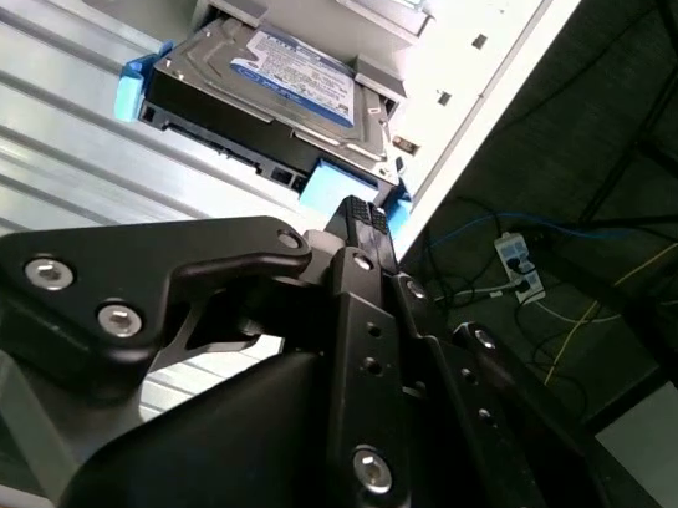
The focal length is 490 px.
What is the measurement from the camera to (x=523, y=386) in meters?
0.109

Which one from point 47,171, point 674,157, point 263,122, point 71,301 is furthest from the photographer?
point 674,157

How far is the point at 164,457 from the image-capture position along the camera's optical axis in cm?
5.9

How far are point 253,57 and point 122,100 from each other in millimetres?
78

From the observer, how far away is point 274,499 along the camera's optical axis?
62 mm

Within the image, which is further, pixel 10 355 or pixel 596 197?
pixel 596 197

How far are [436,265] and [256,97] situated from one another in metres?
1.235

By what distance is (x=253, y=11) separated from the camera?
275 mm

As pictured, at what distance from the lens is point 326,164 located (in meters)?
0.187

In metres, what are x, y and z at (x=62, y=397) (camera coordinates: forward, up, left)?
(0.068, -0.020, 0.039)

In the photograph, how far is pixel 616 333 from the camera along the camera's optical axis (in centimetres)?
147.3

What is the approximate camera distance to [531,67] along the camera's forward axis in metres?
0.320

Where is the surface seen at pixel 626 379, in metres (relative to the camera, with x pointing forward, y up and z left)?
(1.581, -0.401, -0.921)

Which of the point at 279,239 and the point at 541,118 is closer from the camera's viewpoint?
the point at 279,239

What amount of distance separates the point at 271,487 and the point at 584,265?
145.4 cm

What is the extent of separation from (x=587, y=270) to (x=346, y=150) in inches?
53.13

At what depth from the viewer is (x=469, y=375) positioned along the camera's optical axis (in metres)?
0.096

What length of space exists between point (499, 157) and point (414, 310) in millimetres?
1182

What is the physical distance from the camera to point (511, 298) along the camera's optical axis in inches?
55.76

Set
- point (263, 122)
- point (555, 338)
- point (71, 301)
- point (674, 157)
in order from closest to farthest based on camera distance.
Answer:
1. point (71, 301)
2. point (263, 122)
3. point (674, 157)
4. point (555, 338)

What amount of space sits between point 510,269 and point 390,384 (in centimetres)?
135.7

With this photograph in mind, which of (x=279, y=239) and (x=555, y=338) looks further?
(x=555, y=338)

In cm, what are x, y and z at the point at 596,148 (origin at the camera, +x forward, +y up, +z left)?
(119.0, 25.1, -61.4)
